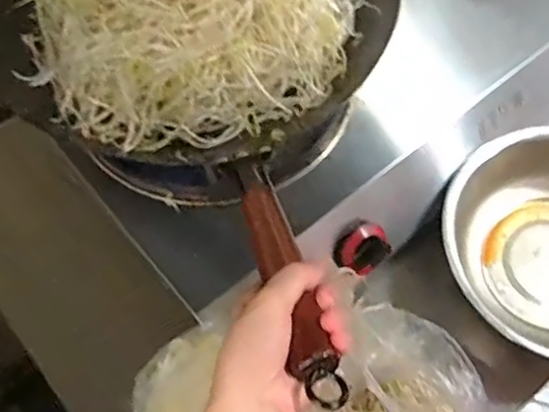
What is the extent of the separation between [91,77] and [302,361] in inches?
13.54

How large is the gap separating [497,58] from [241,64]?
1.102 m

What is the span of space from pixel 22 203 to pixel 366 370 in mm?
532

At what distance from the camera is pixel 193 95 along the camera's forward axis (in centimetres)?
57.2

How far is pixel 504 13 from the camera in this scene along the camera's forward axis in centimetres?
138.1

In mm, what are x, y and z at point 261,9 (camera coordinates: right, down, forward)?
(-8, -188, 588)

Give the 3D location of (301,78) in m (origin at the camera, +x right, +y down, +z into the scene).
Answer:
(0.031, -0.124, 0.593)

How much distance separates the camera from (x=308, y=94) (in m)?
0.589

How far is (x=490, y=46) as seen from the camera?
1.459m

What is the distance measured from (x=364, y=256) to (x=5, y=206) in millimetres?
473

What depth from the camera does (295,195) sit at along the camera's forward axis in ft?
5.082

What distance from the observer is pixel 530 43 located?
1397 millimetres

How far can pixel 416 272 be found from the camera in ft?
2.160

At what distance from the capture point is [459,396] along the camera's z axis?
1.612 feet

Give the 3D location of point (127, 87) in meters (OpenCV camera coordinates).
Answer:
(-0.128, -0.107, 0.572)

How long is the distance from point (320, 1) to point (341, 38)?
0.042 metres

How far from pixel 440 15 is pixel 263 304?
51.65 inches

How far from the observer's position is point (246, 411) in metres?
0.347
